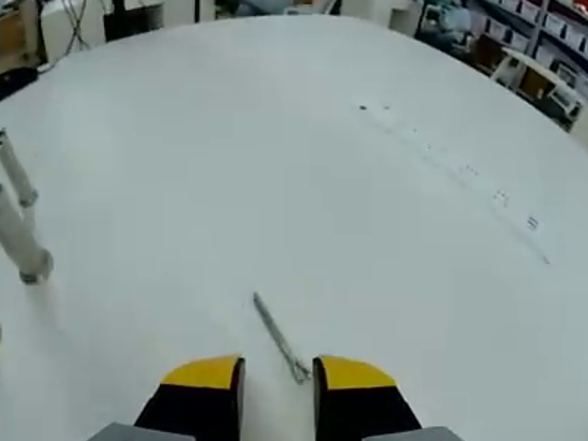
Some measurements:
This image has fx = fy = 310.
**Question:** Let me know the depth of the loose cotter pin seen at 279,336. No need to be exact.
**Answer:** 0.15 meters.

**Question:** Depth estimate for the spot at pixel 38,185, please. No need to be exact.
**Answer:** 0.19 meters.

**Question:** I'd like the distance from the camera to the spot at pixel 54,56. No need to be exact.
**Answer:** 1.34 meters.

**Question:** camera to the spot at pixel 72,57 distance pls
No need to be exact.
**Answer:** 0.41 meters.

